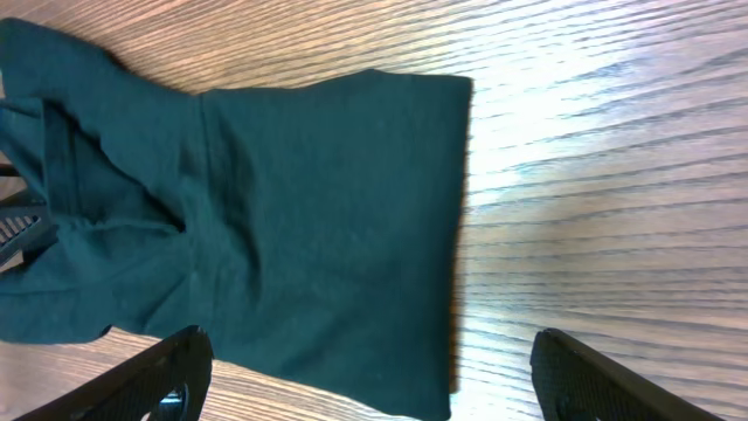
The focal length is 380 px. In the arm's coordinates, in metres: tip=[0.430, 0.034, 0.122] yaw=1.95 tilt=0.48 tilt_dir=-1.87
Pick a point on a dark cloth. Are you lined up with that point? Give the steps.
Dark cloth: pixel (255, 204)
Spot straight below the gripper: (458, 242)
Gap right in the picture ≈ -0.137 m
Gap up in the picture ≈ 0.015 m
Picture right, in the arm's axes = (cos(yaw), sin(yaw)) = (cos(1.95), sin(1.95)) = (-0.370, 0.929)
Picture up, in the arm's axes = (-sin(yaw), cos(yaw)) = (-0.929, -0.370)
Move = gap right * picture right + gap up * picture up = -0.137 * (-0.370, 0.929) + 0.015 * (-0.929, -0.370) = (0.037, -0.133) m
Target = tip + move = (0.430, 0.034) + (0.037, -0.133) = (0.467, -0.099) m
Length of the move = sqrt(0.037^2 + (-0.133)^2) = 0.138 m
Lined up (within 0.02 m)? 0.138 >= 0.02, so no
